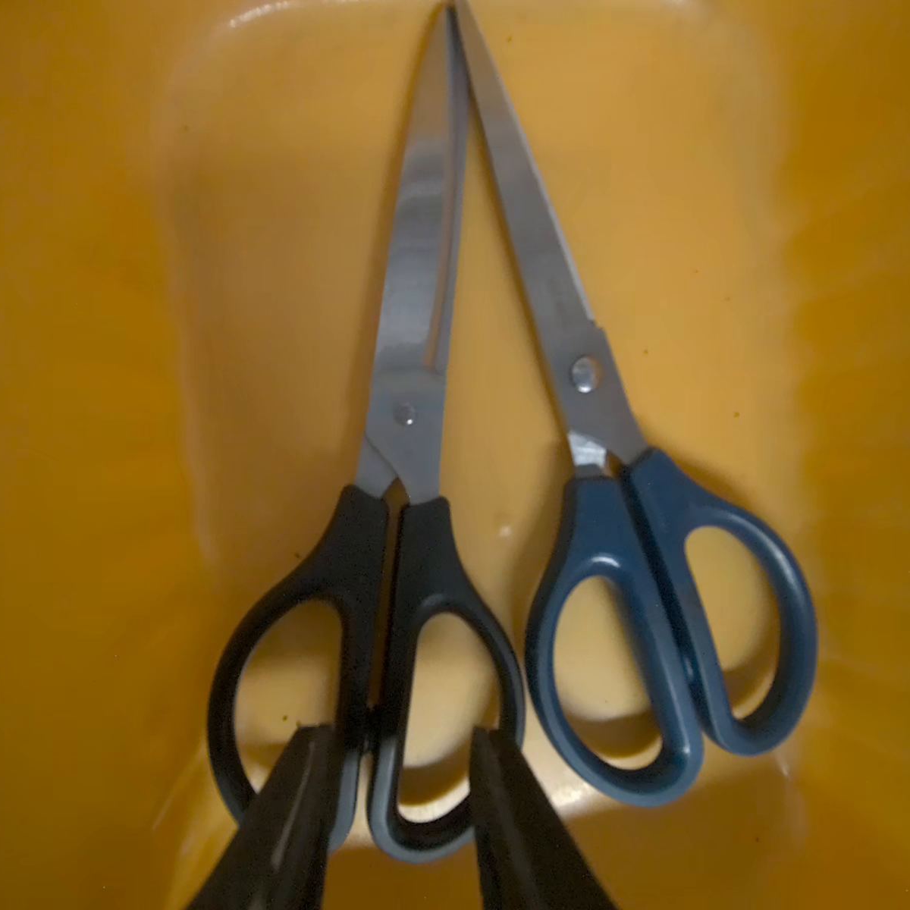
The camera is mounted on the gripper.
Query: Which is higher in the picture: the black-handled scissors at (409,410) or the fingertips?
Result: In the picture, the black-handled scissors at (409,410) appears higher than the fingertips.
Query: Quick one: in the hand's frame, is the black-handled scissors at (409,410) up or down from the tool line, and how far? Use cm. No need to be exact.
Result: Go 5 centimeters up.
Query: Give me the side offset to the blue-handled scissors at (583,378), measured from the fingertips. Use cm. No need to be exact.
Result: That's 4 centimeters right.
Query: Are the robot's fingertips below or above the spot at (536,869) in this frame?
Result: The robot's fingertips appear above the spot at (536,869) in the frame.
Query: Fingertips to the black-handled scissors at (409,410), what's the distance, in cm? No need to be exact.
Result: It's 6 centimeters.
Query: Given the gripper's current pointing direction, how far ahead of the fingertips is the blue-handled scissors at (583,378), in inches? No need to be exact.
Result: Still 2 inches.
